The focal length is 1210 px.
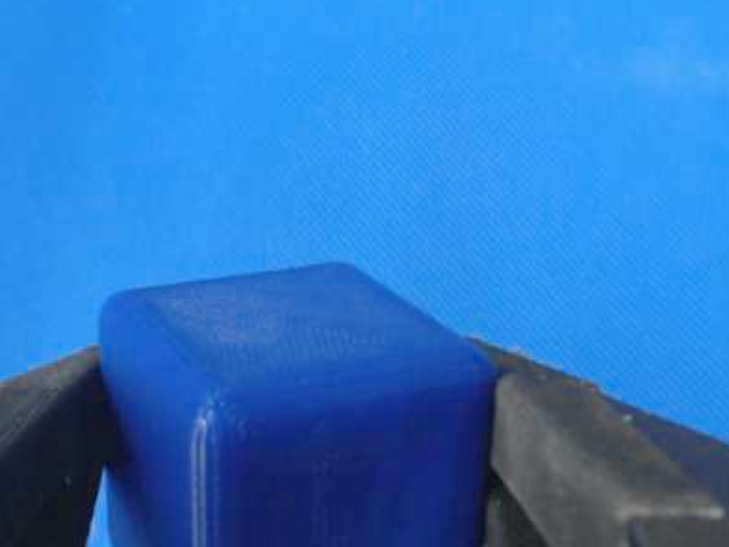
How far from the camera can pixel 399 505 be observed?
0.13 metres

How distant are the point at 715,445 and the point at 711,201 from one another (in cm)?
15.2

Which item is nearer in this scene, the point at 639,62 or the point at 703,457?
the point at 703,457

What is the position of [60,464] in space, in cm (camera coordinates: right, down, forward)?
(-3.4, 2.1, 13.2)

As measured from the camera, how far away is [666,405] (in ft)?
0.78

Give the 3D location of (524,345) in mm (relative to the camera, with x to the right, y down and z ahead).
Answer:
(31, 14, 240)

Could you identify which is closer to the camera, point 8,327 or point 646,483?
point 646,483

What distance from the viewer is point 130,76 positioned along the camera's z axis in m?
0.26

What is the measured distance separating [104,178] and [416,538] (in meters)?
0.14

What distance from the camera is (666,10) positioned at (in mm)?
274

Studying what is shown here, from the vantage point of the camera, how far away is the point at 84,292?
0.24 m

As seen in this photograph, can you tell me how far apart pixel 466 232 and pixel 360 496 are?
0.13 metres

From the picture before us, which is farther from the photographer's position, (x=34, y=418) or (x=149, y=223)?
(x=149, y=223)

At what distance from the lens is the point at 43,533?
5.10 inches

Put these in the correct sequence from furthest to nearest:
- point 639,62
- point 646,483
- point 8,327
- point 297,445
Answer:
point 639,62 > point 8,327 > point 297,445 > point 646,483

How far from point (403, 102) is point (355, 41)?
18 millimetres

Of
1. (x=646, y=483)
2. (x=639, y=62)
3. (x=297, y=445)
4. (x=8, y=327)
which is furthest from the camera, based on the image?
(x=639, y=62)

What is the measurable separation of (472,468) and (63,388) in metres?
0.05

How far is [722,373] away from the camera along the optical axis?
240 millimetres

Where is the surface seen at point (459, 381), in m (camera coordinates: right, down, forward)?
(0.010, 0.011, 0.128)

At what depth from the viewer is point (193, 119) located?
0.840 feet

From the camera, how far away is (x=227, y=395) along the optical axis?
0.12 meters
